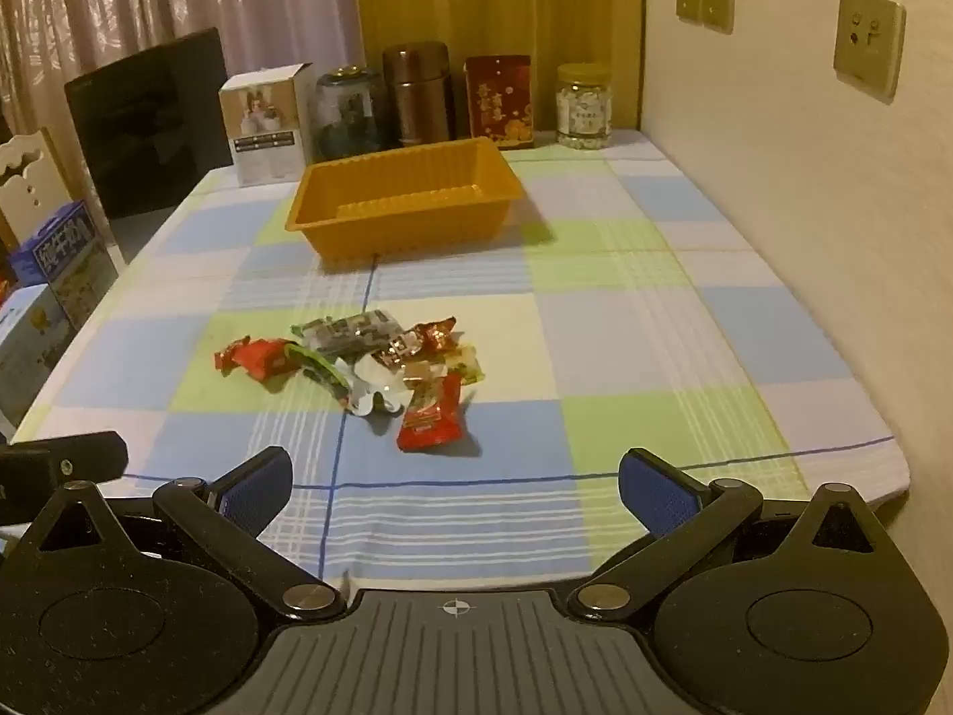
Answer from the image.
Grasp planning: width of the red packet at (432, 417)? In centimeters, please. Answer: 4.1
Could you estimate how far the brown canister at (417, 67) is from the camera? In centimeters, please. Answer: 73.0
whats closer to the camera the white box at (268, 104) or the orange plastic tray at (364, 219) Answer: orange plastic tray
